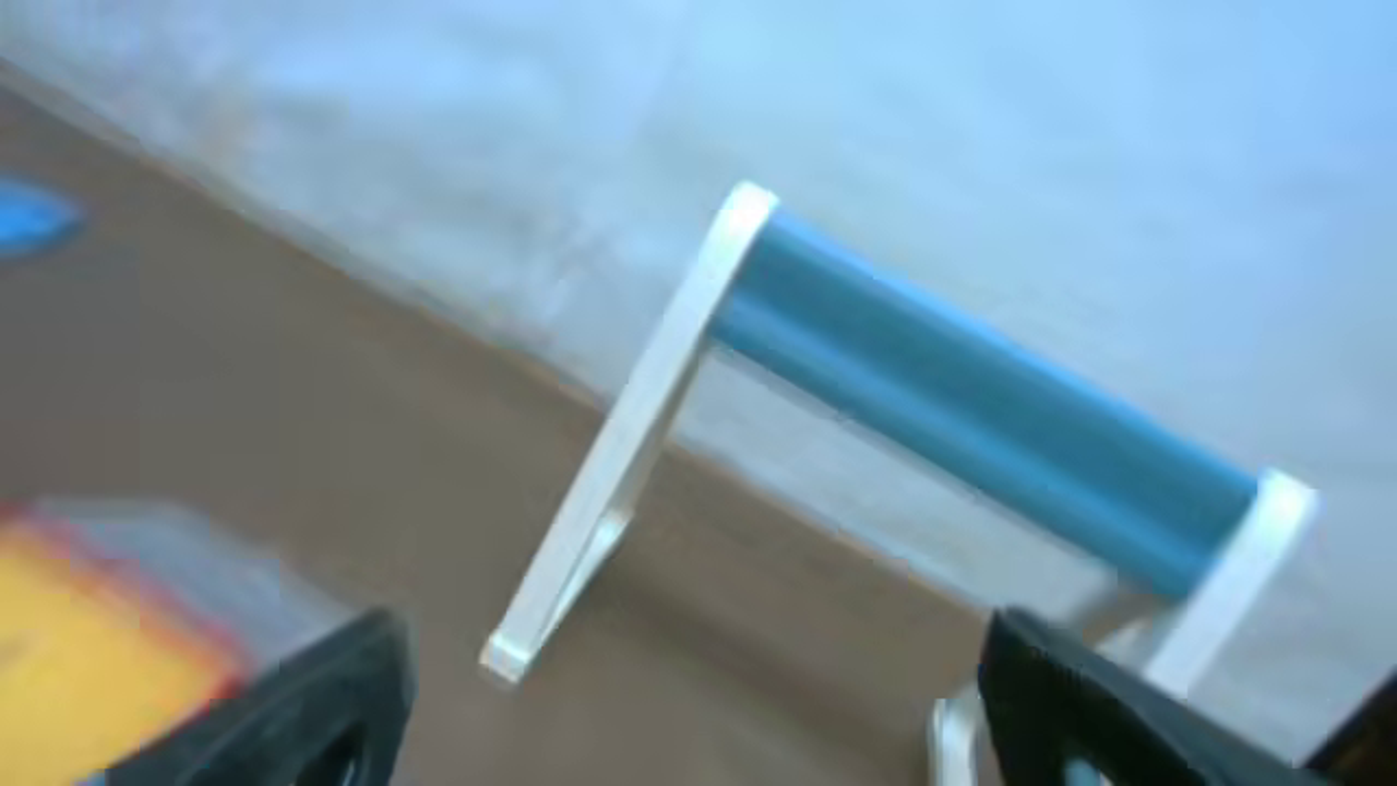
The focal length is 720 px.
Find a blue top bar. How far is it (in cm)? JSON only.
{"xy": [876, 348], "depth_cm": 34.0}
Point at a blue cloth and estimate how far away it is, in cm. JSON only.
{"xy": [40, 217], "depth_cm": 53.2}
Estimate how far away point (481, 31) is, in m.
0.617
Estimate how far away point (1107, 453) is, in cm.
32.4
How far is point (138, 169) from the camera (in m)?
0.664
